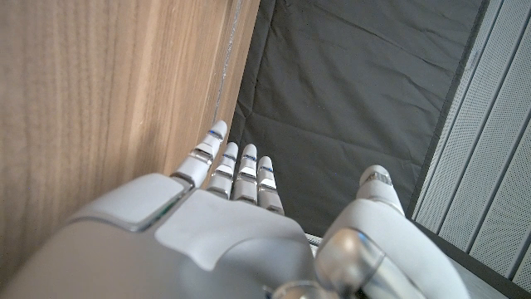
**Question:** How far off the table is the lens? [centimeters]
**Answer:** ~10.4 cm

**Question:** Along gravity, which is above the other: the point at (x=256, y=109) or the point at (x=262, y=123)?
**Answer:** the point at (x=262, y=123)

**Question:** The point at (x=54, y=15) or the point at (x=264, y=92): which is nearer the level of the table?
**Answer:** the point at (x=54, y=15)

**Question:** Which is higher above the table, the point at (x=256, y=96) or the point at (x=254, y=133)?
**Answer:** the point at (x=254, y=133)

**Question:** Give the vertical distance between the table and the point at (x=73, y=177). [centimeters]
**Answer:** ~0.0 cm

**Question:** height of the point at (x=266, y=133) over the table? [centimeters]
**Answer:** ~13.1 cm

